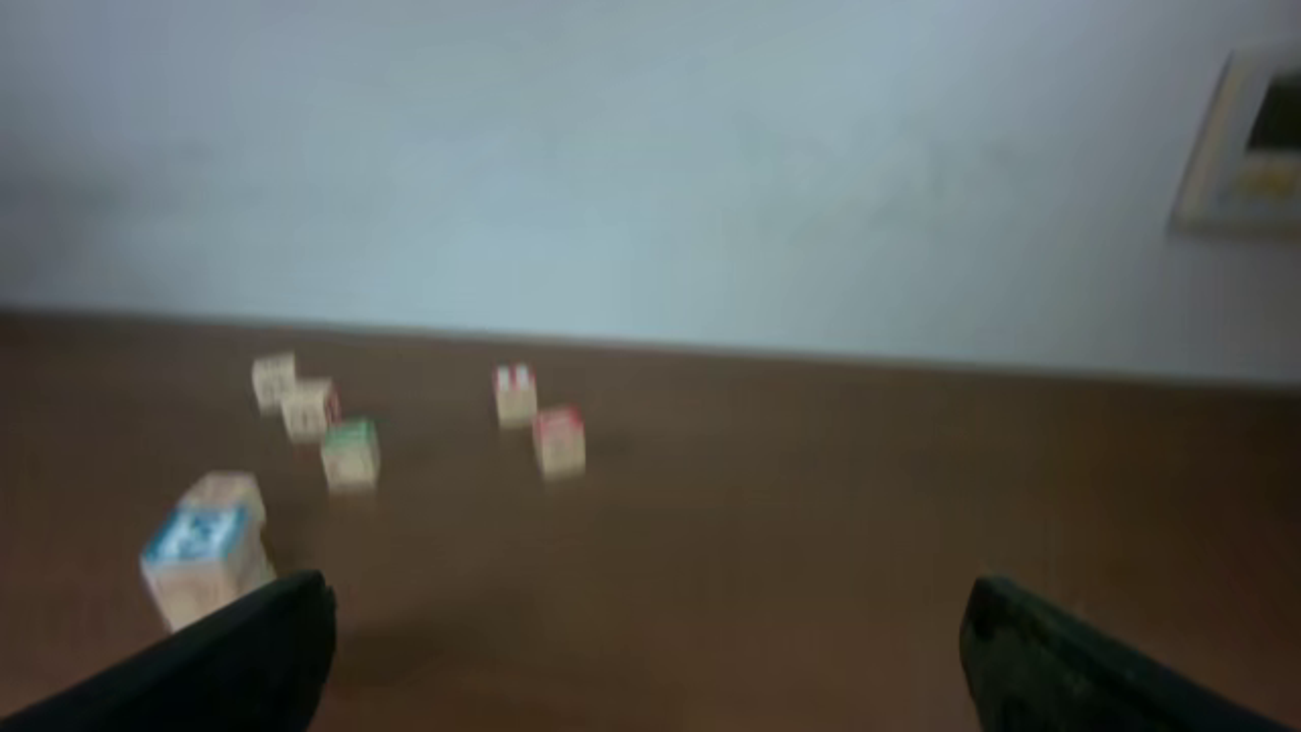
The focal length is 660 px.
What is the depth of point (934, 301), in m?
0.590
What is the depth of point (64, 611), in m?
0.339
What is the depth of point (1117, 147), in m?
0.508
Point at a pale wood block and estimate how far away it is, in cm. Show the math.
Position in the image: (513, 379)
Edges: (515, 364), (515, 425)
Apparent span = 425 - 364 = 61 px
True span ≈ 4.8 cm
Distance = focal length × true span / apparent span = 660 × 4.8 / 61 = 51.9 cm
